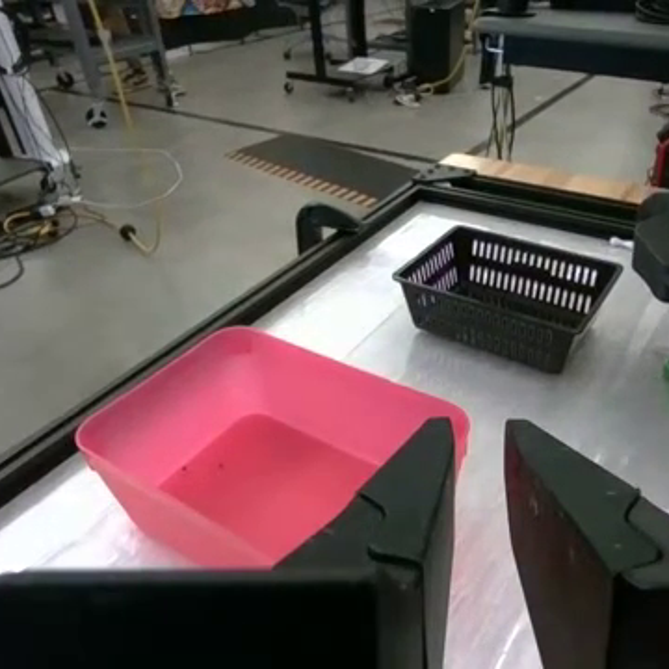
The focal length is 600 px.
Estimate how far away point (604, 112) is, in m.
3.80
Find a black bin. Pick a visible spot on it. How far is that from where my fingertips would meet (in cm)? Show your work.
Where the fingertips would meet: at (481, 445), depth ≈ 11.0 cm
Black bin: at (534, 300), depth ≈ 52.9 cm
Forward = object depth - fingertip depth = 52.9 - 11.0 = 41.9 cm
Right of the fingertips ≈ 8.5 cm
Down from the fingertips ≈ -5.4 cm
Distance = sqrt(forward^2 + right^2 + down^2) = sqrt(41.9^2 + 8.5^2 + (-5.4)^2) = 43.1 cm
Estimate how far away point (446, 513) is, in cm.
7.5
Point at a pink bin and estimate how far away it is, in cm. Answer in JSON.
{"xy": [236, 448], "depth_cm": 39.5}
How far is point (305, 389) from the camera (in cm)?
38.8
